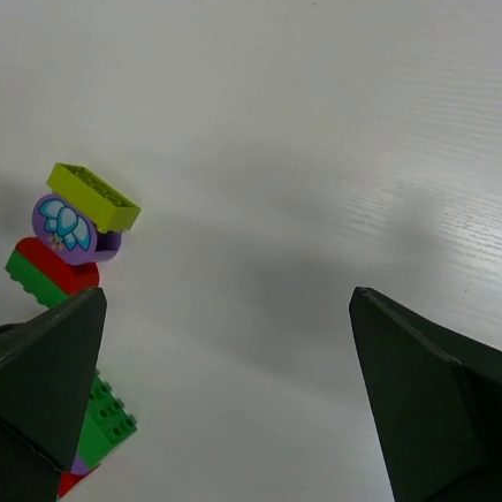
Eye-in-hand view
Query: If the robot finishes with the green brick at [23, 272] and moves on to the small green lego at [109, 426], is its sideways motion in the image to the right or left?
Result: right
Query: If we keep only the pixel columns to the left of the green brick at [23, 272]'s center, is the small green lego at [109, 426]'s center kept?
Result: no
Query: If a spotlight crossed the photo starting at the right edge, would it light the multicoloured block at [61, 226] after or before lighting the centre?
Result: after
